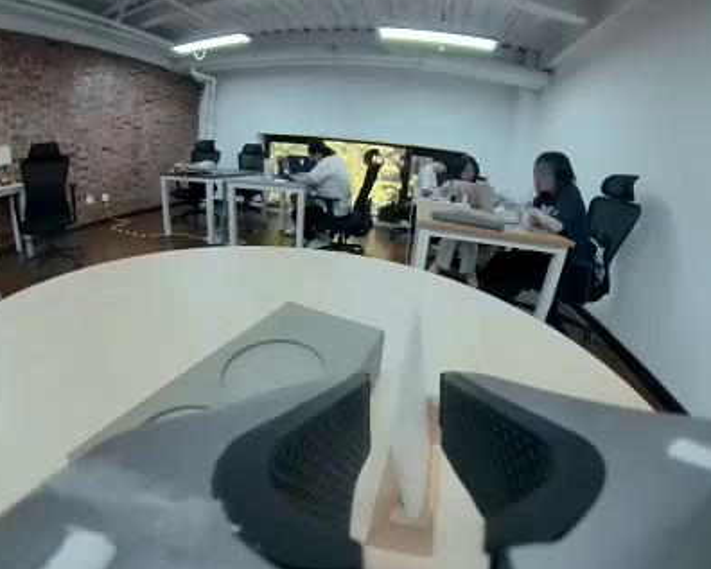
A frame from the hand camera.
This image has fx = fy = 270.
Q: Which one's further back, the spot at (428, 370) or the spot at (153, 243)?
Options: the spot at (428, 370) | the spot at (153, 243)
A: the spot at (153, 243)
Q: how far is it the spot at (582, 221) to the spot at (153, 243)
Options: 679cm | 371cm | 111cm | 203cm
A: 371cm
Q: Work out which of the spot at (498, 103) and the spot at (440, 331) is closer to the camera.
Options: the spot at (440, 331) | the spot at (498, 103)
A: the spot at (440, 331)
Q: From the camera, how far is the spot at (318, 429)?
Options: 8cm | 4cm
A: 8cm
